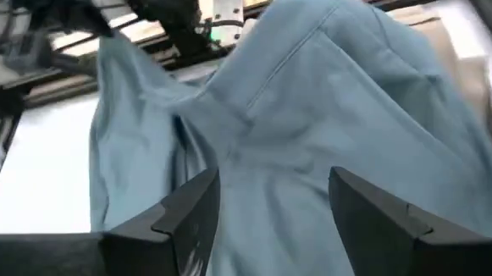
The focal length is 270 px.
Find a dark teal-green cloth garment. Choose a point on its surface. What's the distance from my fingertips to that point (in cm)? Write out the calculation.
Where the fingertips would meet: pixel (273, 179), depth ≈ 10.9 cm
Dark teal-green cloth garment: pixel (329, 94), depth ≈ 26.9 cm
Ahead = object depth - fingertip depth = 26.9 - 10.9 = 16.0 cm
Right of the fingertips ≈ 7.1 cm
Down from the fingertips ≈ -5.6 cm
Distance = √(ahead² + right² + down²) = √(16.0² + 7.1² + (-5.6)²) = 18.4 cm
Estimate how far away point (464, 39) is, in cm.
30.7
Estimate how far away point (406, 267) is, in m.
0.060
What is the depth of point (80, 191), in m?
0.377
